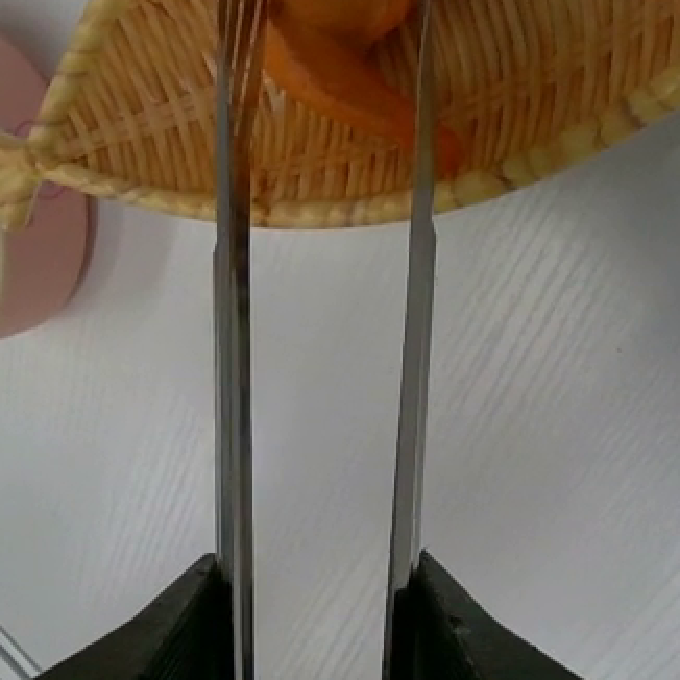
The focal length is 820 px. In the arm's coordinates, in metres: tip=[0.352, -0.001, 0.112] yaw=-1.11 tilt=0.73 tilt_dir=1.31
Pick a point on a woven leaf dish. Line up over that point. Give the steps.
Woven leaf dish: at (568, 51)
Going straight down, the gripper lands at: (520, 412)
Offset right in the picture ≈ 0.007 m
Offset up in the picture ≈ 0.089 m
Picture right, in the arm's axes = (cos(yaw), sin(yaw)) = (cos(-1.11), sin(-1.11)) = (0.445, -0.896)
Picture up, in the arm's axes = (-sin(yaw), cos(yaw)) = (0.896, 0.445)
Move = offset right · picture right + offset up · picture up = 0.007 · (0.445, -0.896) + 0.089 · (0.896, 0.445) = (0.083, 0.033) m
Target = tip + move = (0.352, -0.001) + (0.083, 0.033) = (0.435, 0.032) m
Distance to move = √(0.083² + 0.033²) = 0.089 m
Already lined up (within 0.02 m)? 0.089 ≥ 0.02, so no
